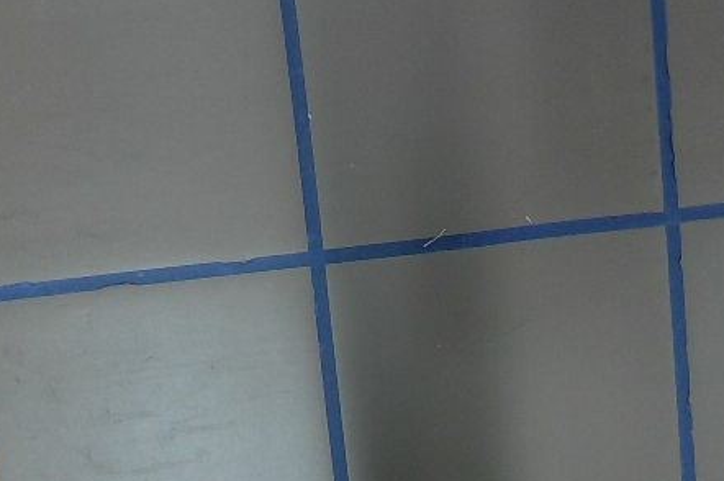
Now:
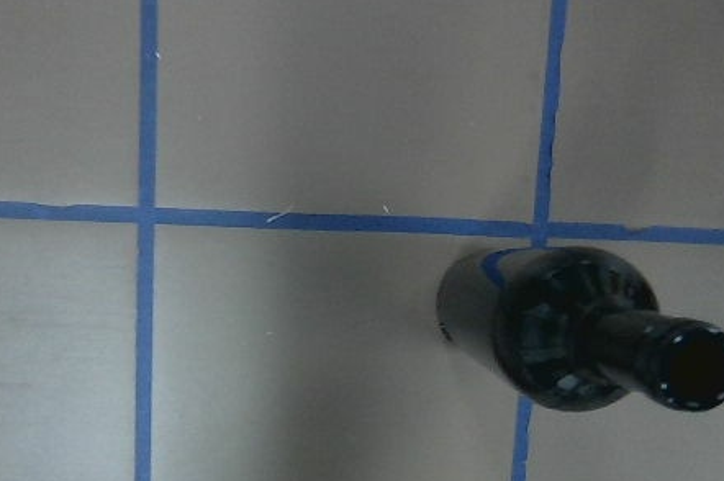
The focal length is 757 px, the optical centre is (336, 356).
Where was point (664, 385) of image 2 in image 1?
moved
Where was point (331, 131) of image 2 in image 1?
[470, 158]
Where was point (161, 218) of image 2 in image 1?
[330, 258]
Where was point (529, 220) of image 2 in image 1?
[660, 209]
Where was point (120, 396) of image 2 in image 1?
[313, 423]
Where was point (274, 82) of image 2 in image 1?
[414, 124]
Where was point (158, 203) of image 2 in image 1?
[326, 246]
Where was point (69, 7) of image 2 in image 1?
[230, 89]
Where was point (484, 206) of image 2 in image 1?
[618, 202]
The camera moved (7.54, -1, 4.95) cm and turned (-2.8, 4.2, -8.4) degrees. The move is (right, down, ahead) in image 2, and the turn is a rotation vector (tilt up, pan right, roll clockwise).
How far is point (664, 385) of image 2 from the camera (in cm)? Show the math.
Same point in image 1: it moved, so can't triangulate
Depth by eye ≈ 23.2 cm
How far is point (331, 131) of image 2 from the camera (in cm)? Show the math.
Same point in image 1: (470, 158)
Lens distortion: small
Without the rotation = (470, 158) rotated by (2.8, -4.2, 8.4) degrees = (445, 138)
Shift in x = 445 - 331 = 114 px
Pixels from centre = 445 - 336 = 109 px
Depth = (focal length × move right - pixels from centre × move ahead) / shift = (757 × 7.54 - 109 × 4.95) / 114 = (5707.78 - 539.55) / 114 = 5168.23 / 114 = 45.3 cm
